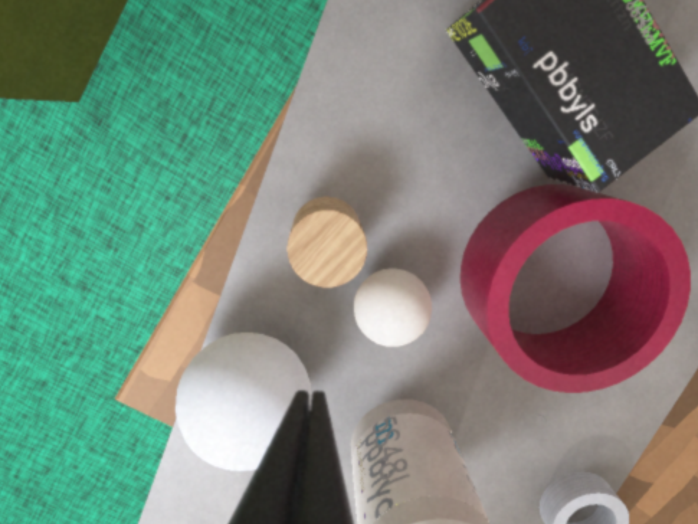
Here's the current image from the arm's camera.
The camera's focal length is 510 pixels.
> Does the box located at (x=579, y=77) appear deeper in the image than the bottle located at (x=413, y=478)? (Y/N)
N
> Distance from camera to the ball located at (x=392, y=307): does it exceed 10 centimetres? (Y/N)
Y
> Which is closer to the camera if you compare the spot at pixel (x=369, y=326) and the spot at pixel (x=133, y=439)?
In this photo, of the spot at pixel (x=369, y=326) and the spot at pixel (x=133, y=439), the one closer to the camera is the spot at pixel (x=369, y=326).
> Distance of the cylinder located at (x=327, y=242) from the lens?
From the viewpoint of this photo, the cylinder located at (x=327, y=242) is 23 centimetres away.
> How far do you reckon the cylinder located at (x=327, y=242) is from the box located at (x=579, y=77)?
The actual distance between the cylinder located at (x=327, y=242) and the box located at (x=579, y=77) is close to 12 centimetres.
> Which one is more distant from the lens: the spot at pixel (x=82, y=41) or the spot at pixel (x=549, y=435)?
Of the spot at pixel (x=82, y=41) and the spot at pixel (x=549, y=435), the camera is farther from the spot at pixel (x=82, y=41).
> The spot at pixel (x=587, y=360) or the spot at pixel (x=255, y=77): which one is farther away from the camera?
Between the spot at pixel (x=587, y=360) and the spot at pixel (x=255, y=77), the more distant from the lens is the spot at pixel (x=255, y=77).
